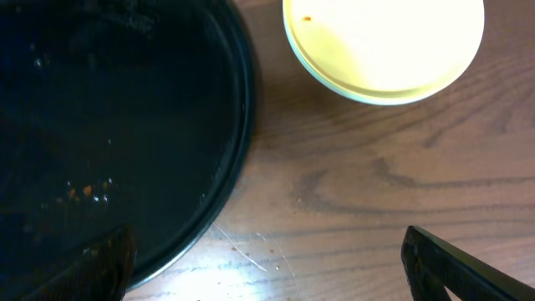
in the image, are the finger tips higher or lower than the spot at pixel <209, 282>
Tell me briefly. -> The finger tips are higher in the image.
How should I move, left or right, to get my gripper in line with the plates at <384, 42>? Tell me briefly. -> right
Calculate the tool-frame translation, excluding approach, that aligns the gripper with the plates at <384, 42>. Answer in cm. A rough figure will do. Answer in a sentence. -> It's 12 cm right and 6 cm up in the gripper's frame.
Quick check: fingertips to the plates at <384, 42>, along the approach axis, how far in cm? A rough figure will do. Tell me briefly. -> Around 22 cm forward.
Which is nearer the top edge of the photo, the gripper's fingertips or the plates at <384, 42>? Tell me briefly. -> The plates at <384, 42> is nearer the top of the photo than the gripper's fingertips.
